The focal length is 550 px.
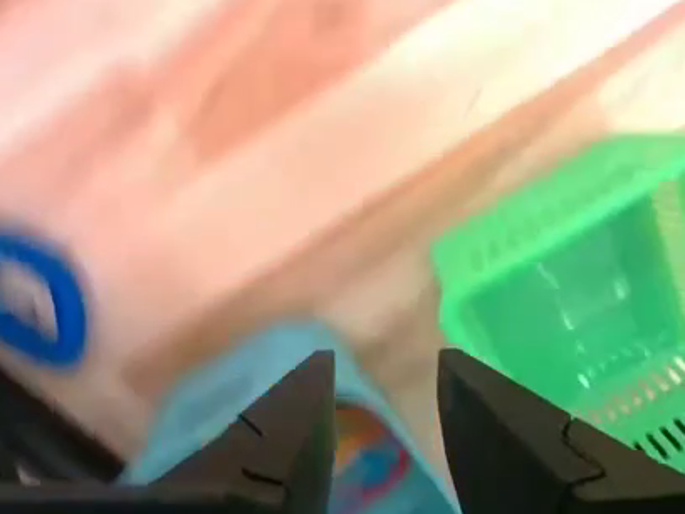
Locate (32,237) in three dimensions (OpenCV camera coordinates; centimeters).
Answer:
(-11.2, -0.7, 19.5)

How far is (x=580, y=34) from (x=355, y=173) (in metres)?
0.095

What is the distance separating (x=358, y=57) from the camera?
18.8 centimetres

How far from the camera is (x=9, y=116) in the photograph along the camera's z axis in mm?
177

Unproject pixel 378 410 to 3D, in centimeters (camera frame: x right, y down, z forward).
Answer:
(1.2, 5.1, 17.8)

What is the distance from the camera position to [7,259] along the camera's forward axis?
19.3 cm

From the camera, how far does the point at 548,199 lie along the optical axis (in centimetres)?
19.5

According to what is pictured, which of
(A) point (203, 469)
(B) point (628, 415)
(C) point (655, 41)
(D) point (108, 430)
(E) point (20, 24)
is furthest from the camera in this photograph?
(B) point (628, 415)

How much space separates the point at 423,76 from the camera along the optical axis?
0.194 metres

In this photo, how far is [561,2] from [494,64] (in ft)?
0.098

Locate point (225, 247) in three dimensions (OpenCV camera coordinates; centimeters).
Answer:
(-4.5, -0.3, 21.0)

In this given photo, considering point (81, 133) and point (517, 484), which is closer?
point (517, 484)

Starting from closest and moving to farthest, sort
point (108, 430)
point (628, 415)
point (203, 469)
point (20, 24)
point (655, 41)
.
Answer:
point (203, 469)
point (20, 24)
point (655, 41)
point (108, 430)
point (628, 415)

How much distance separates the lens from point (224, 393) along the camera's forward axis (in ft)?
0.636

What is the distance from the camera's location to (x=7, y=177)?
0.185 metres

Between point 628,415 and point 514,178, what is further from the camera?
point 628,415

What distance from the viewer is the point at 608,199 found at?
0.540 feet

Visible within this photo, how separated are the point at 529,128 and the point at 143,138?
0.142 metres

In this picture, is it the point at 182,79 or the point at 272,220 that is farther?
the point at 272,220

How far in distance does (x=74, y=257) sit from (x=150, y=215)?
0.108 ft

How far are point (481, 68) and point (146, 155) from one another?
122mm

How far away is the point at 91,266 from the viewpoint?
203 millimetres

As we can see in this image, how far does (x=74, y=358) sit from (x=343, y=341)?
0.358 feet
